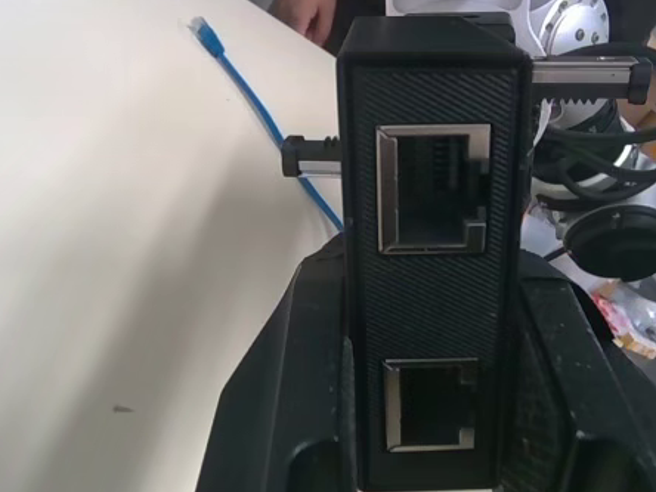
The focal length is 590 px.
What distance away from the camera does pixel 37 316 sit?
0.211 metres

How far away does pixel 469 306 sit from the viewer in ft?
0.235

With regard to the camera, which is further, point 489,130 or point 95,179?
point 95,179

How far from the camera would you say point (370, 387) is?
2.98 inches

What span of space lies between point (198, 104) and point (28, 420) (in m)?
0.256

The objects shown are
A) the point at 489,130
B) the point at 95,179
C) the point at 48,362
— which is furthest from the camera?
the point at 95,179

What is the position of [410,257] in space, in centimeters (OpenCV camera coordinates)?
(1.0, 0.1, 7.1)

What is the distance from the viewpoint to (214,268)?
0.280 metres

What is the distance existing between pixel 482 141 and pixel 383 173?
0.040 feet

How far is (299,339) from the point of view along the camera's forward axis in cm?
6.9

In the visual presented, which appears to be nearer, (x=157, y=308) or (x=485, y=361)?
(x=485, y=361)

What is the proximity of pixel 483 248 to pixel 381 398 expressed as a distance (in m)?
0.023

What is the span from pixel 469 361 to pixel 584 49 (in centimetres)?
24.5

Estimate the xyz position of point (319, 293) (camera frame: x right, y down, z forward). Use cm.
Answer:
(-0.1, 0.6, 7.7)

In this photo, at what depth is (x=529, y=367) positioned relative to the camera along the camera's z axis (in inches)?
2.66

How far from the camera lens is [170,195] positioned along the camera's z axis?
302mm

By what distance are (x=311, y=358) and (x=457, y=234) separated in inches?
0.88

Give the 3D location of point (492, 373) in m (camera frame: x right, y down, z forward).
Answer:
(0.021, 0.016, 0.073)

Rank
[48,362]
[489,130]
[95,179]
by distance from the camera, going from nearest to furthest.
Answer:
[489,130] < [48,362] < [95,179]

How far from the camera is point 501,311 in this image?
2.81 inches

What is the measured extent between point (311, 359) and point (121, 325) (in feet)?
0.591

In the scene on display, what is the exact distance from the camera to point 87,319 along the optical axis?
0.728 ft

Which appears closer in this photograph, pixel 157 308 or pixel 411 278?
pixel 411 278
